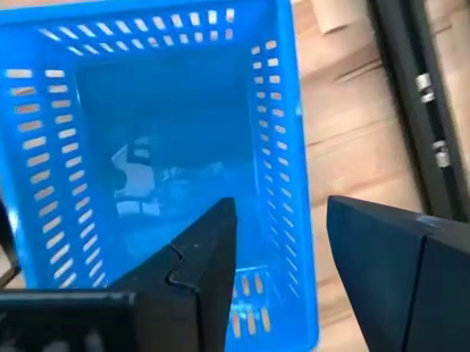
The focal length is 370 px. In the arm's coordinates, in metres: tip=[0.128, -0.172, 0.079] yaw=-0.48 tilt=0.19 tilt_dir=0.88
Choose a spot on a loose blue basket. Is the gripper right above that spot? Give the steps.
Loose blue basket: pixel (141, 148)
Spot straight below the gripper: (263, 158)
Error right in the picture ≈ -0.064 m
Error up in the picture ≈ 0.003 m
Picture right, in the arm's axes = (cos(yaw), sin(yaw)) = (cos(-0.48), sin(-0.48)) = (0.887, -0.462)
Picture up, in the arm's axes = (-sin(yaw), cos(yaw)) = (0.462, 0.887)
Move = error right × picture right + error up × picture up = -0.064 × (0.887, -0.462) + 0.003 × (0.462, 0.887) = (-0.055, 0.032) m
Goal = tip + move = (0.128, -0.172) + (-0.055, 0.032) = (0.073, -0.140) m
Distance to move = √((-0.055)² + 0.032²) = 0.064 m
Lined up (within 0.02 m)? 0.064 ≥ 0.02, so no
